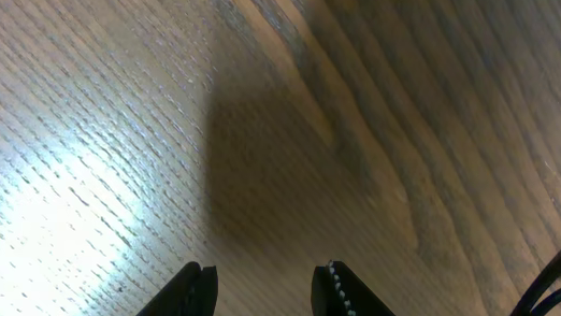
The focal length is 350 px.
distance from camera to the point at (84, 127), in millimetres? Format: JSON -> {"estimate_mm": 116}
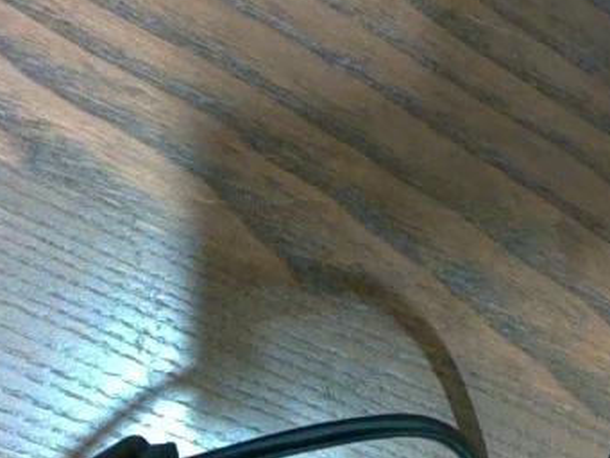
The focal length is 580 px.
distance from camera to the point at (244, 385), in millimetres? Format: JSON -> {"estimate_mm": 132}
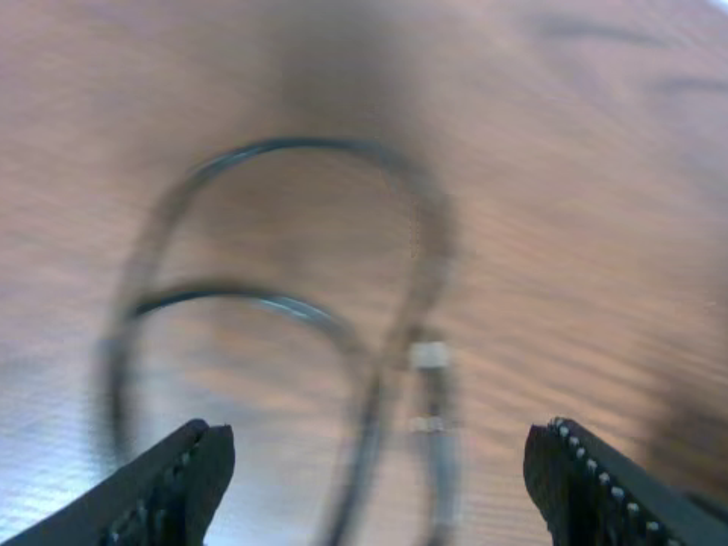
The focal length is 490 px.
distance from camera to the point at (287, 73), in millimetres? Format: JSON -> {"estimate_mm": 229}
